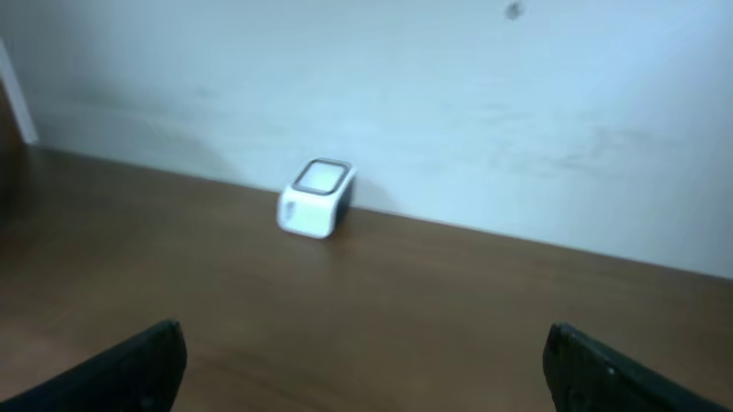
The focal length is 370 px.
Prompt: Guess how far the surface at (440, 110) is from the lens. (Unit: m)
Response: around 0.591 m

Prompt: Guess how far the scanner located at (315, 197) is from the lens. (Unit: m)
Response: around 0.562 m

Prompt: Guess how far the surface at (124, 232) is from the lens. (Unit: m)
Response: around 0.552 m

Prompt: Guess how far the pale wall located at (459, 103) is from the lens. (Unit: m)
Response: around 0.578 m

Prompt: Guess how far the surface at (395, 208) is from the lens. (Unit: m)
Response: around 0.680 m

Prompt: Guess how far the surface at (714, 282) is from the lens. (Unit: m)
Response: around 0.542 m

